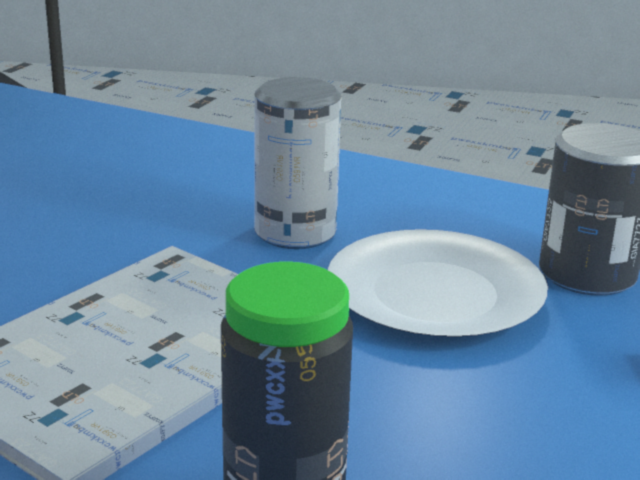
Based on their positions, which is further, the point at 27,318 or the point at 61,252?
the point at 61,252

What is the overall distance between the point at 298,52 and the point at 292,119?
2637 mm

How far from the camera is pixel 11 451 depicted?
587 millimetres

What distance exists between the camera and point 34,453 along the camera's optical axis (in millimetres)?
575

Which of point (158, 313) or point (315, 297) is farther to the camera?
point (158, 313)

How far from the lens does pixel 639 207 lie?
74.5cm

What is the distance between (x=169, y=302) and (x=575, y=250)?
29.2 centimetres

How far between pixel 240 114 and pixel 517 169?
2.746ft

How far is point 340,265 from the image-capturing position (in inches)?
30.61

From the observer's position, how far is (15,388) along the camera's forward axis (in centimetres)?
62.9

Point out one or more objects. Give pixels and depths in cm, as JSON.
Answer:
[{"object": "jar", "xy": [286, 374], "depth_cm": 47.0}, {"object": "can", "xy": [296, 161], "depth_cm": 79.1}]

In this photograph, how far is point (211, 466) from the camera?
1.931 ft

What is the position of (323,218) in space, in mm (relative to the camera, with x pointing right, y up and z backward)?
(3, 17, -821)

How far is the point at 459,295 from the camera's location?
2.499 ft

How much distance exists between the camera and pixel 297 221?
0.813 metres

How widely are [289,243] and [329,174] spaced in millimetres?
63

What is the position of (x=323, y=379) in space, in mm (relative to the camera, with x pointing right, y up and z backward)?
(2, -63, -478)

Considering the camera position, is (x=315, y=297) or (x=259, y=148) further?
(x=259, y=148)
